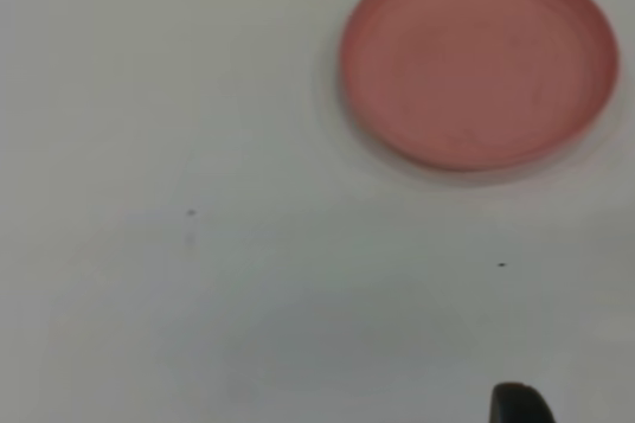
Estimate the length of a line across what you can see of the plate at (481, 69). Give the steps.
Physical size: about 19.8 cm
Edges: (340, 74), (617, 74)
Apparent size = 617 - 340 = 277 px
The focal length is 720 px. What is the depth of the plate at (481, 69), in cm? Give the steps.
Distance from the camera = focal length * physical size / apparent size = 720 * 19.8 / 277 = 51.5 cm
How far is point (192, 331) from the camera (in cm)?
45.6
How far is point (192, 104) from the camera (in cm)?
53.7
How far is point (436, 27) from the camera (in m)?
0.56
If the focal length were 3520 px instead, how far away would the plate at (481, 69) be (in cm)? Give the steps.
Distance from the camera = focal length * physical size / apparent size = 3520 * 19.8 / 277 = 251.6 cm
